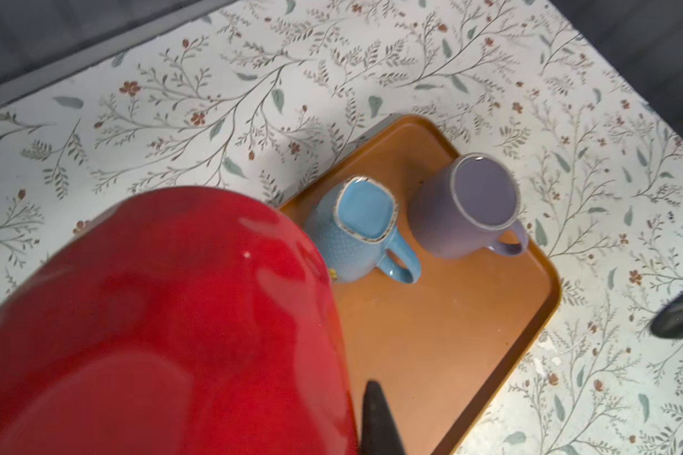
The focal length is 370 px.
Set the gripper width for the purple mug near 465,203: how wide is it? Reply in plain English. Probably around 109 mm.
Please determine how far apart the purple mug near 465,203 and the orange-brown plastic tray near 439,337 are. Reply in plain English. Close to 136 mm.
